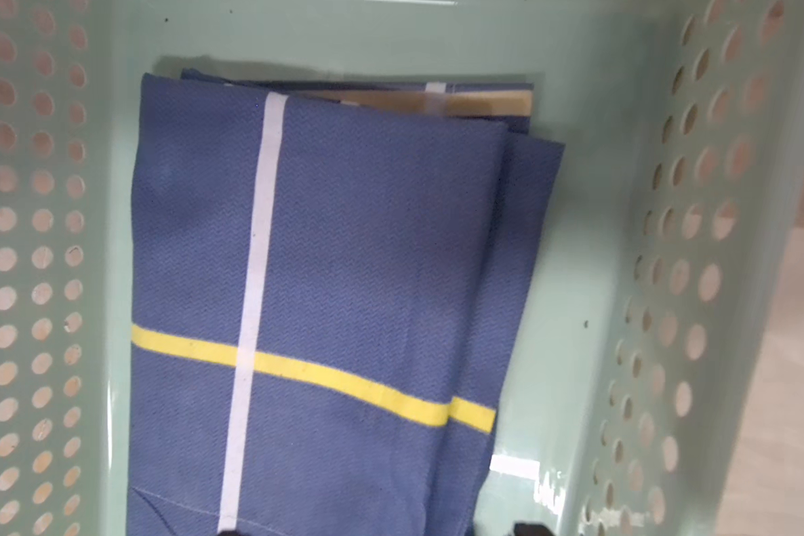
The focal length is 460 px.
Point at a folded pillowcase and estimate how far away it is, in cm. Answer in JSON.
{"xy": [320, 341], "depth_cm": 18.4}
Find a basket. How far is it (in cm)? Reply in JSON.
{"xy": [3, 257], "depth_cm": 17.7}
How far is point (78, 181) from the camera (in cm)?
20.0
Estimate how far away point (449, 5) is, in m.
0.175
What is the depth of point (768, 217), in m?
0.108
